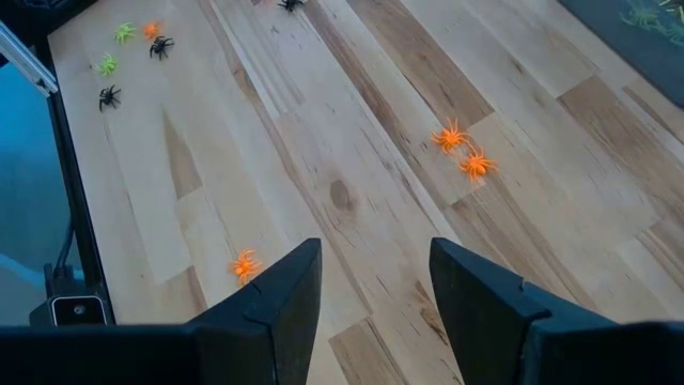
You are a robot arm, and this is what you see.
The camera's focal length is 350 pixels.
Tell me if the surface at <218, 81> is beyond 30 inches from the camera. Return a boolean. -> false
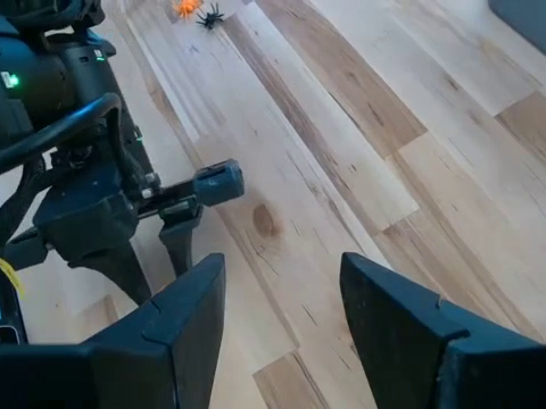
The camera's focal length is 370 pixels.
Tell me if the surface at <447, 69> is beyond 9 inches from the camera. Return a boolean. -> true
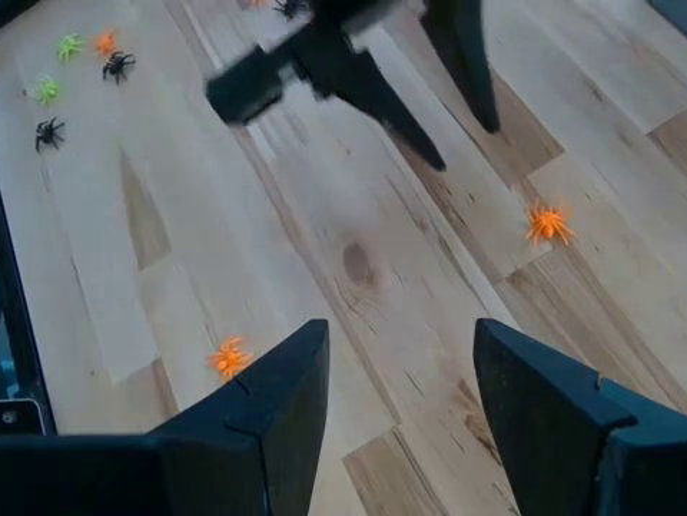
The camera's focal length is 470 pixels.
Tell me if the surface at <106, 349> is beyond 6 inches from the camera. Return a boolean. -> true
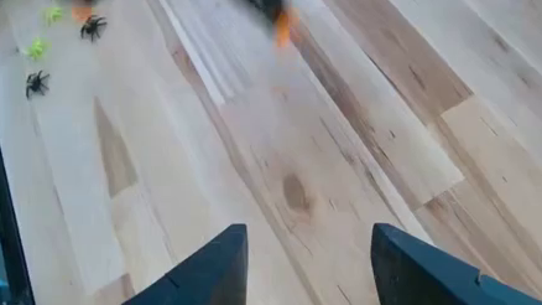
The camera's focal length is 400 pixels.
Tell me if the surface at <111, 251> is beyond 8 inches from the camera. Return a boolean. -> true
